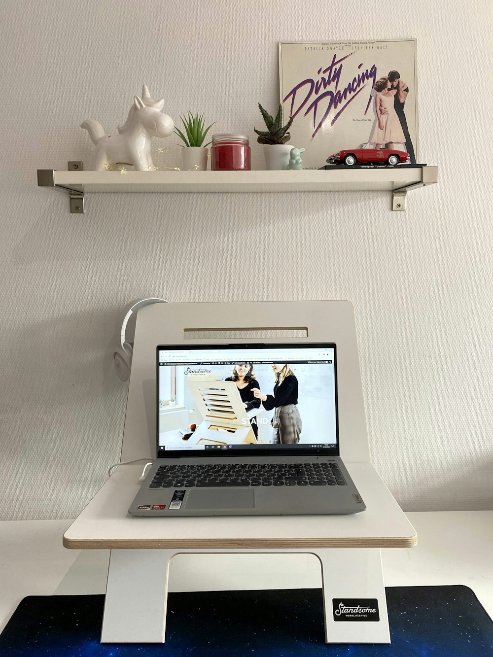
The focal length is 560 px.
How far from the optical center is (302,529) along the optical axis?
0.89 metres

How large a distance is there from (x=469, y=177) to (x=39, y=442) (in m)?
1.29

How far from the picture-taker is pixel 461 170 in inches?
55.0

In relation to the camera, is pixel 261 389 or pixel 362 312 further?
pixel 362 312

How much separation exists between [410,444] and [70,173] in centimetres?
107

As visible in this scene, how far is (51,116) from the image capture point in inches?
53.4

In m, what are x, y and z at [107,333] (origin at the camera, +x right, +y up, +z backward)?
(-0.36, -0.01, -1.43)

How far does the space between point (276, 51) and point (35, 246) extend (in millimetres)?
765

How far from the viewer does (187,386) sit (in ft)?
3.90

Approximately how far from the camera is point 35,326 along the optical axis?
1.42 meters

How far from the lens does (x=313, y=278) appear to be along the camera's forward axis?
1.43 m

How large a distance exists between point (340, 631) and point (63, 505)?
804 millimetres

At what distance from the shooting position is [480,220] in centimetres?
141

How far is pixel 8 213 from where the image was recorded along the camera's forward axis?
4.53 feet

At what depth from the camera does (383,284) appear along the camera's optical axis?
1429 millimetres

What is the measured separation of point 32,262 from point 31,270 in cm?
2

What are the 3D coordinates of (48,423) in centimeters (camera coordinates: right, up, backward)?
(-52, -25, -145)

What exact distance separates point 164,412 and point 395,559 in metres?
0.61

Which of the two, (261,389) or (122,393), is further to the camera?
(122,393)

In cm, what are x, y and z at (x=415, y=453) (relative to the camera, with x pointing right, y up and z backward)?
(45, -33, -147)
